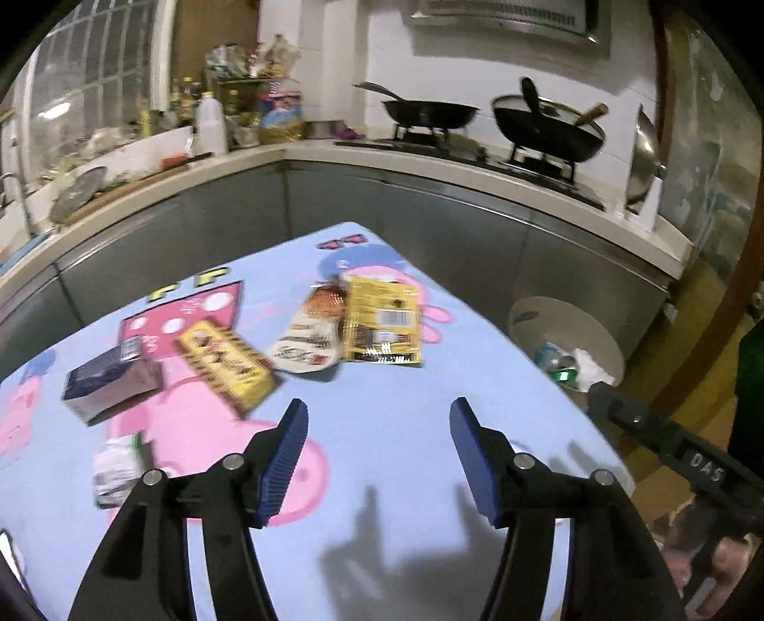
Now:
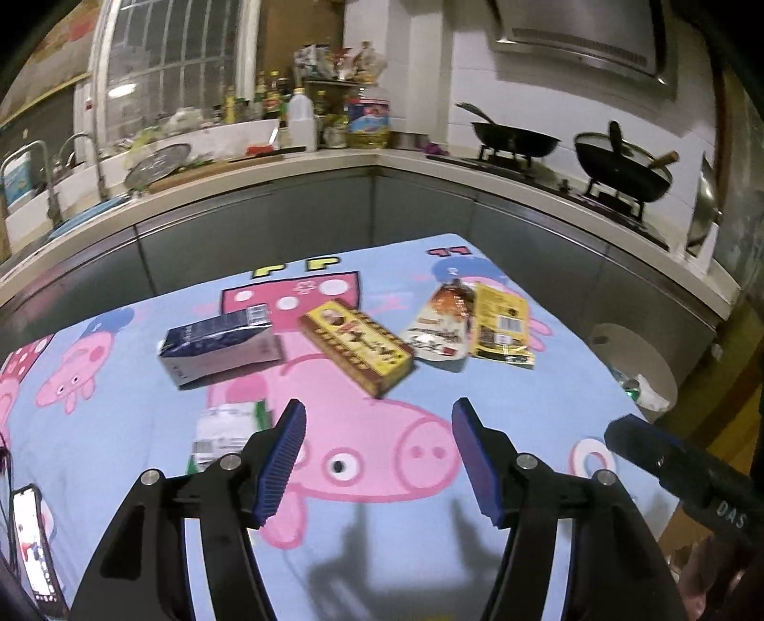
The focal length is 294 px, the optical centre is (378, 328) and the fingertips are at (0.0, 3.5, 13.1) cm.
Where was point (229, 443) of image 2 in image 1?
[118, 474]
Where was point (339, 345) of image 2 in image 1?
[204, 368]
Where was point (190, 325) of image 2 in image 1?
[84, 365]
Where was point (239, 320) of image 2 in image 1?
[115, 355]
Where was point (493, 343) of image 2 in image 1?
[372, 343]
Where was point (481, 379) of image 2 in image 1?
[355, 386]
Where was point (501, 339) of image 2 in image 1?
[382, 336]
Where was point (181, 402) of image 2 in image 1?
[88, 439]
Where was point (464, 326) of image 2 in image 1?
[336, 328]
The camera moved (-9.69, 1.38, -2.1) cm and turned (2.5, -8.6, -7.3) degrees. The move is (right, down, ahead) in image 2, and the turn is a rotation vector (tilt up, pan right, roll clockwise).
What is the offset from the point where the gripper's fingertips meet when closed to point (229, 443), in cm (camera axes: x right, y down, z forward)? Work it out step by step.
In image 1: (118, 474)
Lens distortion: too large to triangulate
Estimated depth: about 20.4 cm
Right of the camera: about -12.1 cm
Down from the camera: about 9.3 cm
Offset = (right, down, depth) - fingertips = (-12.1, 9.3, 20.4) - (0.0, 3.5, 13.1) = (-12.1, 5.8, 7.3) cm
Between the fingers? no
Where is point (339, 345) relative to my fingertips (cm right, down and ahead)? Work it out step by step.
In image 1: (204, 368)
Lens distortion: too large to triangulate
Estimated depth: about 28.9 cm
Right of the camera = (x - centre x) * depth / focal length = (339 - 378) * 28.9 / 294 = -3.8 cm
Down from the camera = (y - centre y) * depth / focal length = (345 - 328) * 28.9 / 294 = 1.7 cm
Offset = (right, down, depth) - fingertips = (-3.8, 1.7, 28.9) - (0.0, 3.5, 13.1) = (-3.8, -1.8, 15.8) cm
Between the fingers? no
